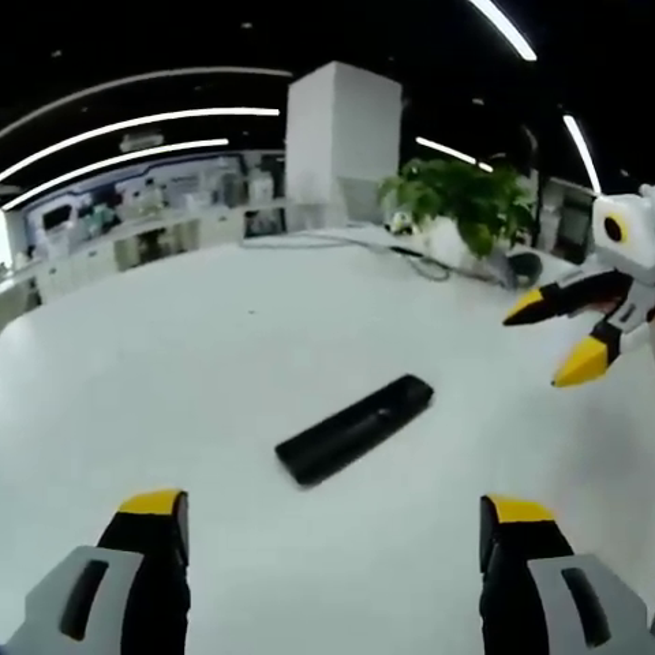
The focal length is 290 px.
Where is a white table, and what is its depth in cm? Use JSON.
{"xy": [158, 369], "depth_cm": 29.6}
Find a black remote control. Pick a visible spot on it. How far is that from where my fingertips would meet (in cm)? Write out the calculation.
Where the fingertips would meet: at (331, 463), depth ≈ 12.4 cm
Black remote control: at (354, 429), depth ≈ 22.3 cm
Forward = object depth - fingertip depth = 22.3 - 12.4 = 9.9 cm
Right of the fingertips ≈ 1.6 cm
Down from the fingertips ≈ 1.1 cm
Total distance = sqrt(forward^2 + right^2 + down^2) = sqrt(9.9^2 + 1.6^2 + 1.1^2) = 10.1 cm
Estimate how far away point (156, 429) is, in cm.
22.2
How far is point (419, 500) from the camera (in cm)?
17.9
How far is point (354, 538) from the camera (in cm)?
15.6
